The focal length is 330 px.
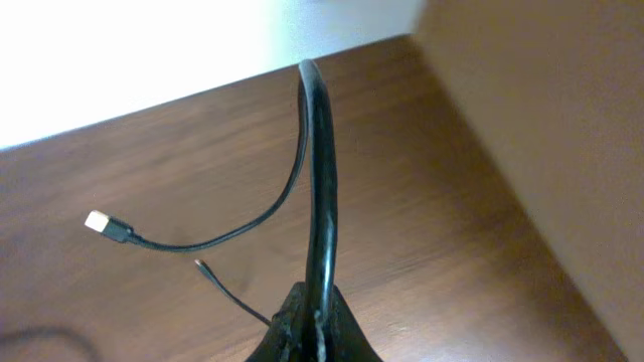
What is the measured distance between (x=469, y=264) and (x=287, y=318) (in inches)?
19.77

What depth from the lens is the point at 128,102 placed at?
1.747 feet

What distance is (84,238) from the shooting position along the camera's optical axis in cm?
46.8

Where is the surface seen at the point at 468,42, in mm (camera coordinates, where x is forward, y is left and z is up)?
(547, -252, 232)

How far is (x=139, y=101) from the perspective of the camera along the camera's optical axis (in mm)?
540

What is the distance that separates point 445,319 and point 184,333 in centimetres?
36.2

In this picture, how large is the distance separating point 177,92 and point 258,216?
26.3cm

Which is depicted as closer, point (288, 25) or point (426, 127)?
point (288, 25)

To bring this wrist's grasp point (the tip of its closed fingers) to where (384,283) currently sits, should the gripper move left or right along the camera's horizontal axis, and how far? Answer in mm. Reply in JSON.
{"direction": "right", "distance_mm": 97}

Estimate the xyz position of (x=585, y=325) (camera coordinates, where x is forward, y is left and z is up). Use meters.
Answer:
(0.480, -0.394, -0.215)

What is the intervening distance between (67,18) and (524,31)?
587 millimetres

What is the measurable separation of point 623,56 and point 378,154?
32.2cm

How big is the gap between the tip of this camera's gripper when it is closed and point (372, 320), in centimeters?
40.6

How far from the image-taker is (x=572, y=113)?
16.68 inches

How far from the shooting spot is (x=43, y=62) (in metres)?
0.418

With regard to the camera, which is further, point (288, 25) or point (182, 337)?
point (288, 25)

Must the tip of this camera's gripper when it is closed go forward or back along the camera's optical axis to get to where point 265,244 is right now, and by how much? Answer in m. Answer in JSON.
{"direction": "forward", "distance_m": 0.391}

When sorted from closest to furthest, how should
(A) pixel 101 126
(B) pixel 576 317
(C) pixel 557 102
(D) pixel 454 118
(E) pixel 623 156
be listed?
(E) pixel 623 156 < (C) pixel 557 102 < (B) pixel 576 317 < (A) pixel 101 126 < (D) pixel 454 118

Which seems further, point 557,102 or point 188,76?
point 188,76

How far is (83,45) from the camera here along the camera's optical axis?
41.9 cm

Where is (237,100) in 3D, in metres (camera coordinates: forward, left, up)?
(0.579, 0.144, 0.142)

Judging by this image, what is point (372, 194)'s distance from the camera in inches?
20.92

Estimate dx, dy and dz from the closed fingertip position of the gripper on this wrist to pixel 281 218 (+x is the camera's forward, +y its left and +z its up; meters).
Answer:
(0.409, 0.058, -0.024)

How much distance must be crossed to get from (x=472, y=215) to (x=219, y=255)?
40.2cm

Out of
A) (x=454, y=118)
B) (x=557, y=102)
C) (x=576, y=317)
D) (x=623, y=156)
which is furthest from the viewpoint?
(x=454, y=118)

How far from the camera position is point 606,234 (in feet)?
1.416

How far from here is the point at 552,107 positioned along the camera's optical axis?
0.446m
